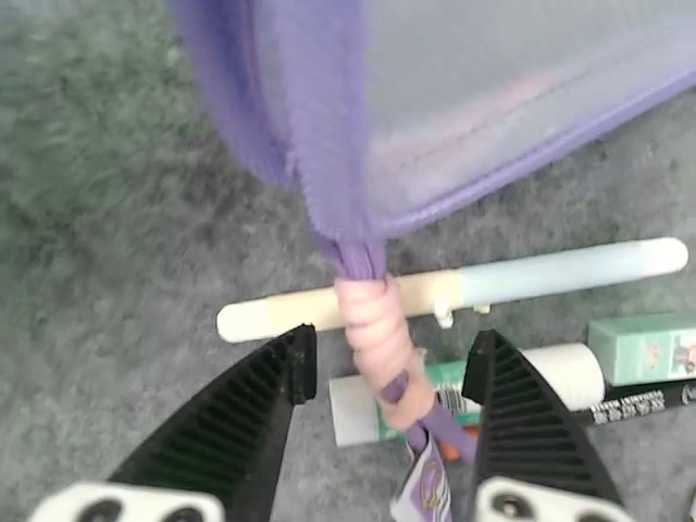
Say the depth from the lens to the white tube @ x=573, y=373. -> 16.0 centimeters
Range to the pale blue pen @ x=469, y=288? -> 15.4 centimeters
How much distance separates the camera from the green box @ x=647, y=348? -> 16.4 centimeters
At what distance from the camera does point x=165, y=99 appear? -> 14.5 centimeters
